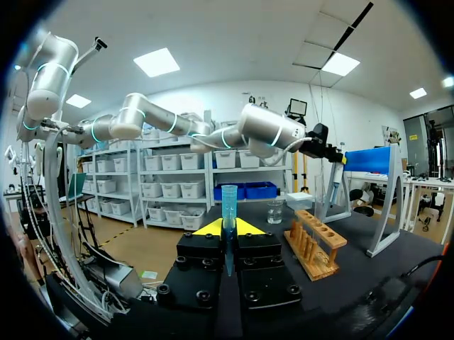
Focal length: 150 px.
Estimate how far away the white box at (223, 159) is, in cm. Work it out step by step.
Physical size ≈ 25.4 cm
Edge pixels: (216, 159), (235, 159)
Size in pixels = 235 − 216 = 19 px
Distance from the camera = focal length × physical size / size in pixels = 150 × 25.4 / 19 = 200.5 cm
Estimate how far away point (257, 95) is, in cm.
254.9
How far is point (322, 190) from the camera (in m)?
0.296
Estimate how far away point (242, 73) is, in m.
2.341
